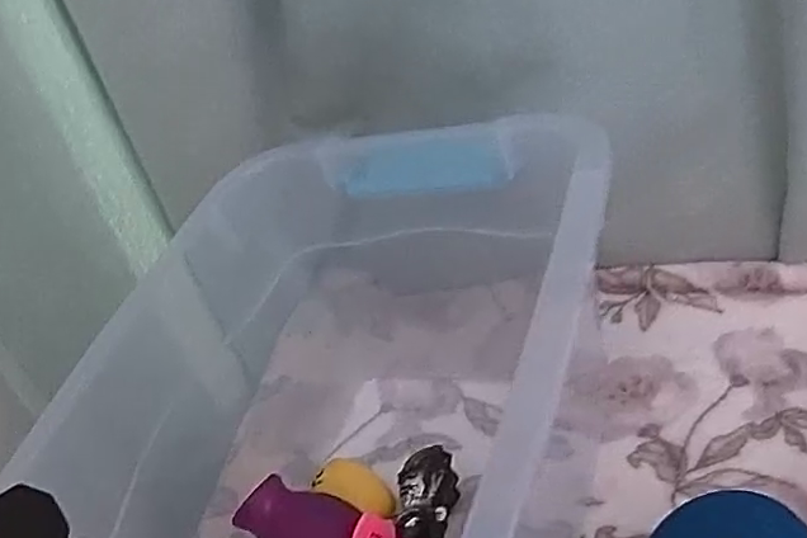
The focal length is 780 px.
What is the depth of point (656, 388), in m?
0.422
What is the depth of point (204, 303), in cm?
39.3
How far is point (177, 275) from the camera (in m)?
0.375
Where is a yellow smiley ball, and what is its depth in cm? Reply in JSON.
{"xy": [343, 477], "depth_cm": 39.4}
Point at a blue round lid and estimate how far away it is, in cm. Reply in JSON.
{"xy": [751, 523], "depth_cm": 27.4}
